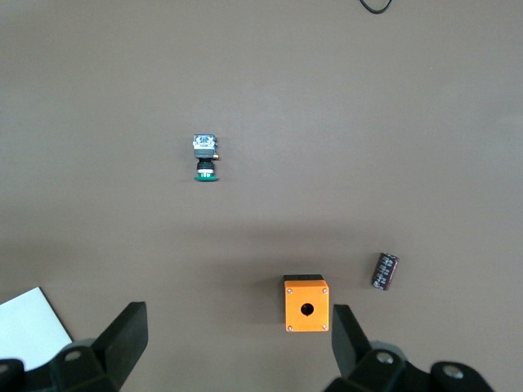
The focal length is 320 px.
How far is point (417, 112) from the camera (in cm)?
55.5
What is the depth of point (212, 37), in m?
0.545
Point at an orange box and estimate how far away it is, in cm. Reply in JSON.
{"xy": [306, 290], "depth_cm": 52.6}
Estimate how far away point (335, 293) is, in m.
0.588
